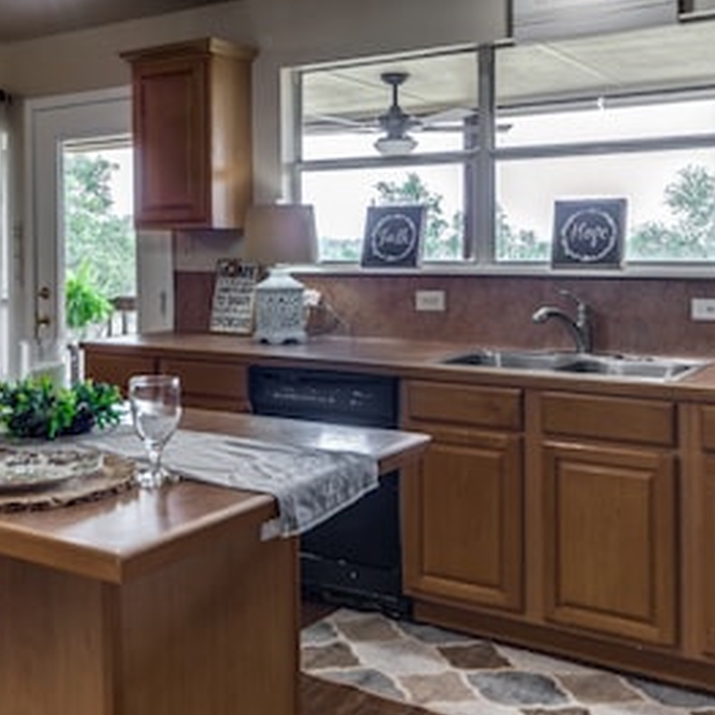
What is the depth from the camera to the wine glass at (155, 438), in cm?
166.3
